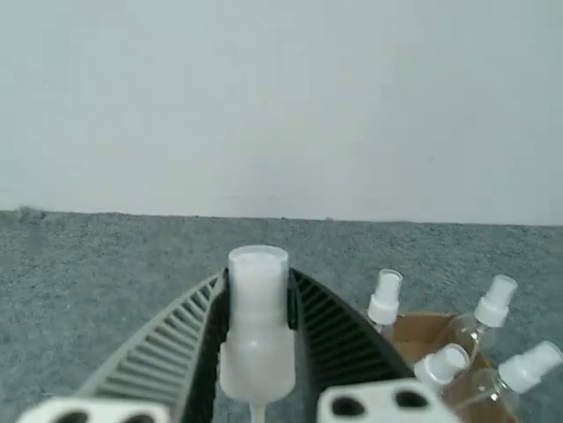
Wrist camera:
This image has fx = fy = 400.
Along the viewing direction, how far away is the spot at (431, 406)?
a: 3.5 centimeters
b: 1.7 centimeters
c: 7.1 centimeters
c
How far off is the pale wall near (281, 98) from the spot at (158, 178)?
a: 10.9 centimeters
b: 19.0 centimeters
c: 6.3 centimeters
b
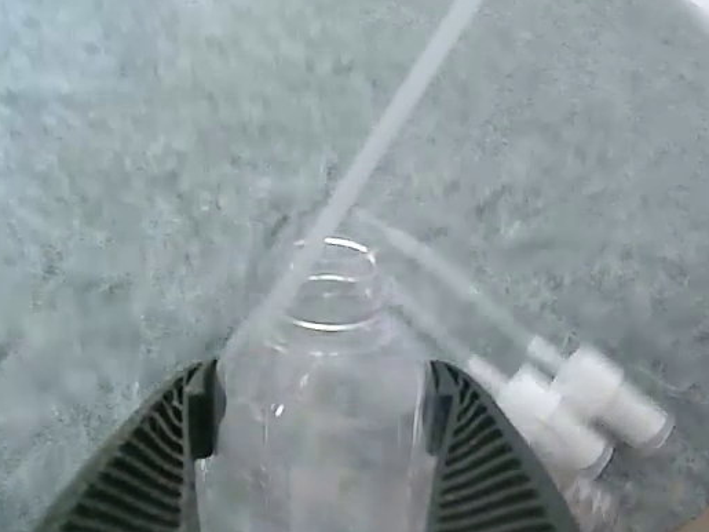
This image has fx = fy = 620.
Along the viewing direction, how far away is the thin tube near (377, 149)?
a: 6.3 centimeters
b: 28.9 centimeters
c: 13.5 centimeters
b
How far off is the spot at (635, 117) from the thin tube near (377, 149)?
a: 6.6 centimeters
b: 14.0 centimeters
b
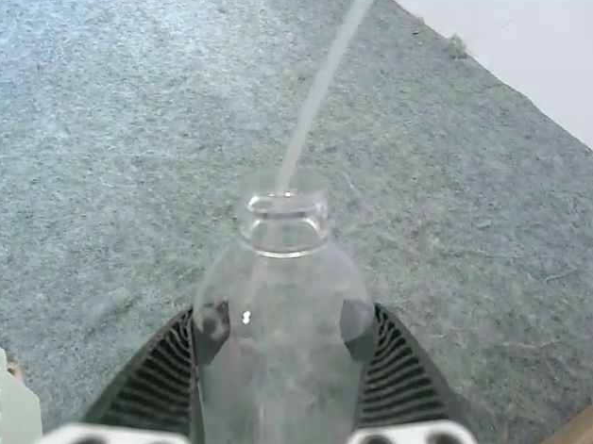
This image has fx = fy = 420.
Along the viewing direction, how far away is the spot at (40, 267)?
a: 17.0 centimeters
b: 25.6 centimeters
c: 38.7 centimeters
b
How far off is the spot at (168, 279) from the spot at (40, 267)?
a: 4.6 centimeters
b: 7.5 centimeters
b
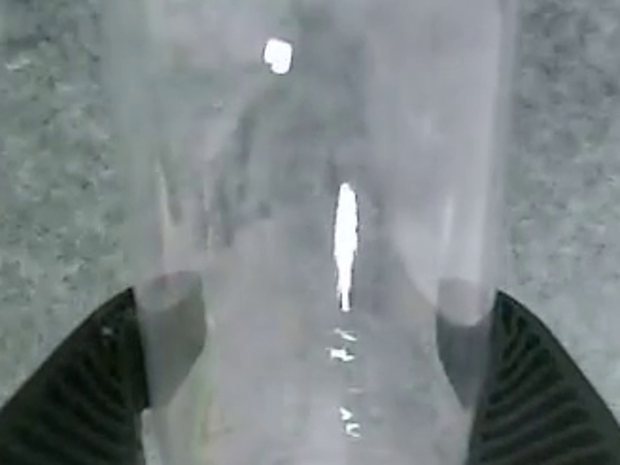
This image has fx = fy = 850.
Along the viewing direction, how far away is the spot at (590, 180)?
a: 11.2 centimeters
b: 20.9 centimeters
b
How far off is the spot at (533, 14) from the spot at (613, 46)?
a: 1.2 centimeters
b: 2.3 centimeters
b
